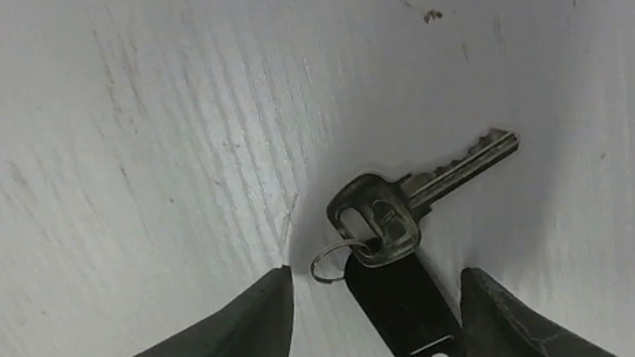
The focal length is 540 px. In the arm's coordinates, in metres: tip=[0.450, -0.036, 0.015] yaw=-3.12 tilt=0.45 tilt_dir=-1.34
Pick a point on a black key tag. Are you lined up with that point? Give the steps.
Black key tag: pixel (400, 297)
Where the gripper would land: (376, 277)
Error right in the image ≈ 0.007 m
Error up in the image ≈ -0.006 m
Image right, in the arm's axes = (cos(yaw), sin(yaw)) = (cos(-3.12), sin(-3.12)) = (-1.000, -0.022)
Image up, in the arm's axes = (-sin(yaw), cos(yaw)) = (0.022, -1.000)
Move = error right * image right + error up * image up = 0.007 * (-1.000, -0.022) + (-0.006) * (0.022, -1.000) = (-0.007, 0.006) m
Goal = tip + move = (0.450, -0.036) + (-0.007, 0.006) = (0.443, -0.030) m
Length of the move = sqrt((-0.007)^2 + 0.006^2) = 0.009 m
Lined up (within 0.02 m)? 0.009 < 0.02, so yes
